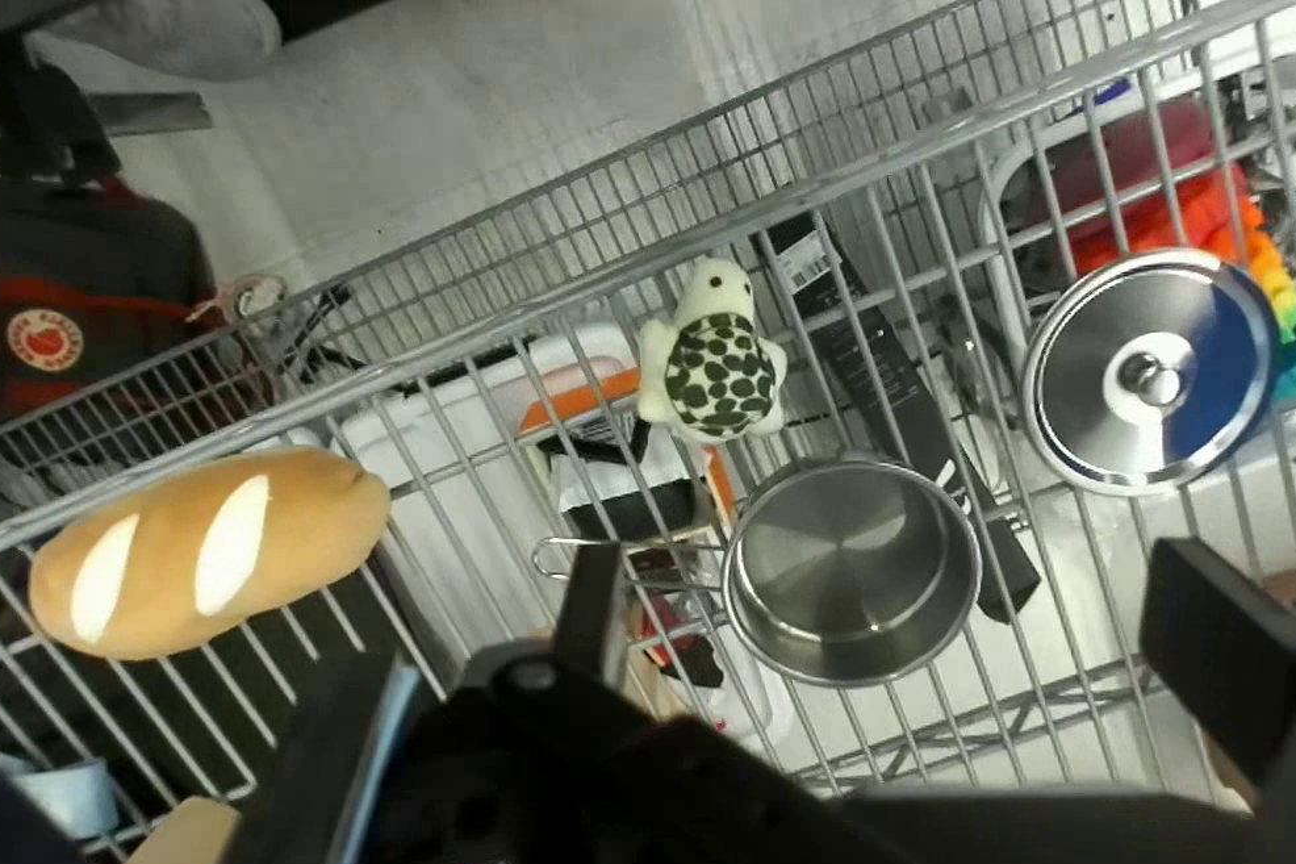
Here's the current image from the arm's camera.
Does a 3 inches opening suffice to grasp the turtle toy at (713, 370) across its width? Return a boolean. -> True
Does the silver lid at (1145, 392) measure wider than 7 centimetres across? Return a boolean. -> True
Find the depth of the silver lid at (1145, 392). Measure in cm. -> Around 38.7 centimetres.
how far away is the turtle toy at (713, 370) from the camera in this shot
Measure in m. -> The depth is 0.337 metres.
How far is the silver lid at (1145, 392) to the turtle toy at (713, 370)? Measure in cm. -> Estimated: 18.1 centimetres.
